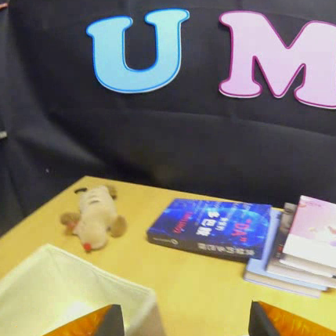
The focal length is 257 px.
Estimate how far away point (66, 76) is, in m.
0.726
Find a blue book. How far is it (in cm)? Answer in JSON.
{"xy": [210, 227], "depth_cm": 54.1}
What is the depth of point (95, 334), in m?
0.103
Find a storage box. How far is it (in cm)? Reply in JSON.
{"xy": [47, 298], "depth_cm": 33.6}
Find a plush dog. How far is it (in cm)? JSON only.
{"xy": [94, 218], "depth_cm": 58.2}
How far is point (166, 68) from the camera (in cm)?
64.5
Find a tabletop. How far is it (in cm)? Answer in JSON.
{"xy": [196, 290], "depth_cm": 45.5}
